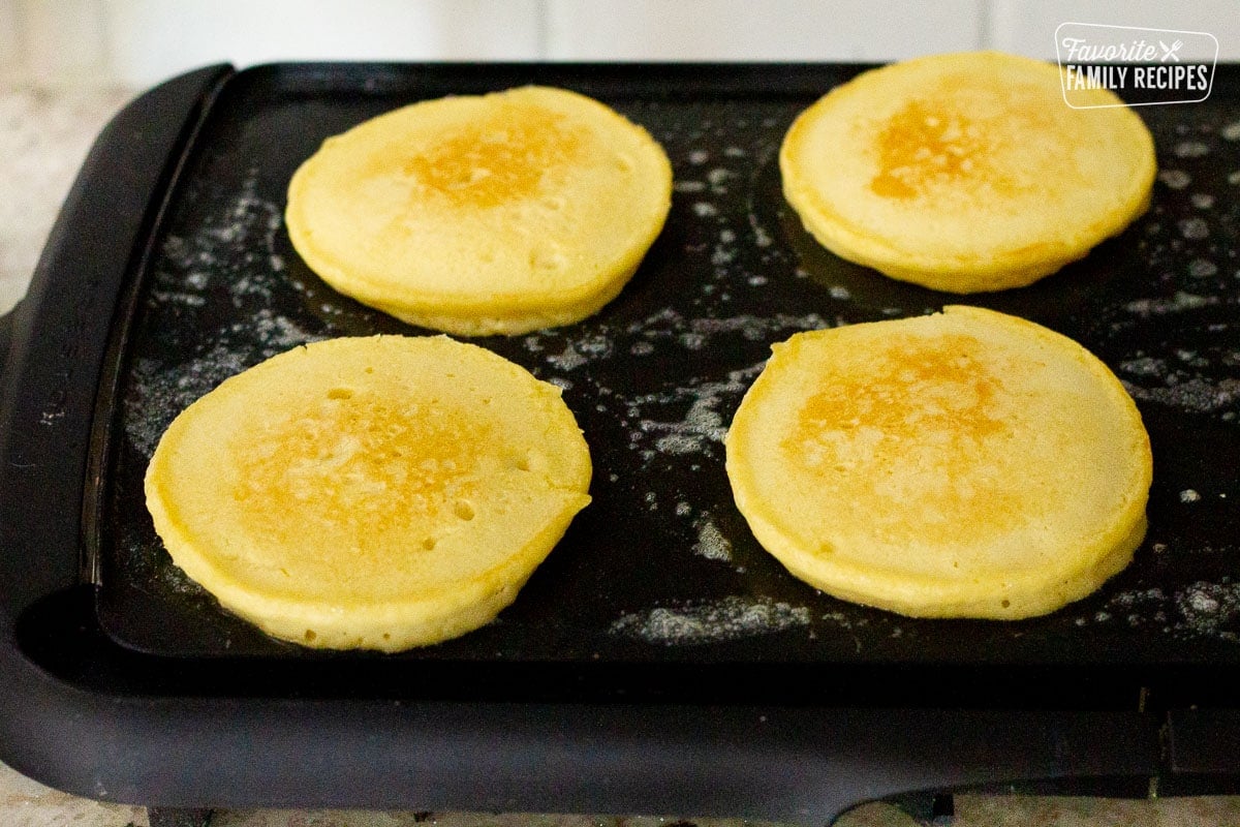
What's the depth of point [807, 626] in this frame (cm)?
51.9 cm or so.

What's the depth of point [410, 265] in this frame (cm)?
60.8 cm or so.

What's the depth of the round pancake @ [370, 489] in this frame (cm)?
53.3 cm or so.

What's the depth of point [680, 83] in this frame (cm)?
70.6 cm or so.

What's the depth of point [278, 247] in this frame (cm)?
64.3 cm or so.

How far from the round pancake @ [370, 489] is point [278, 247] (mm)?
Estimated: 137 mm.

